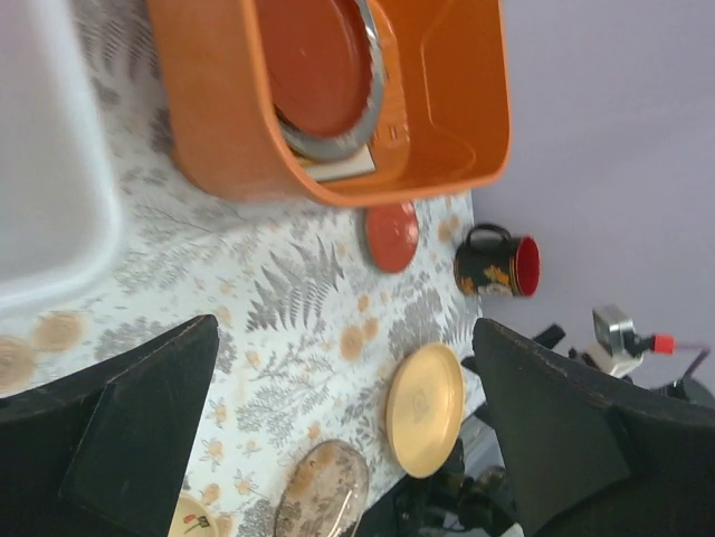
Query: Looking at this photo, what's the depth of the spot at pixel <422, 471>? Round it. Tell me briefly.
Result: 65 cm, roughly.
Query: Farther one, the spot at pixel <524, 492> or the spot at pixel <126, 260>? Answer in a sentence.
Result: The spot at pixel <126, 260> sits farther back.
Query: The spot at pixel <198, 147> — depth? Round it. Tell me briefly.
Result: About 34 cm.
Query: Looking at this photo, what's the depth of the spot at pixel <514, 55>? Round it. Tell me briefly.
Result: Roughly 75 cm from the viewpoint.
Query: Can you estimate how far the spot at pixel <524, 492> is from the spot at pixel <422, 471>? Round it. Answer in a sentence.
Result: It's about 60 cm.
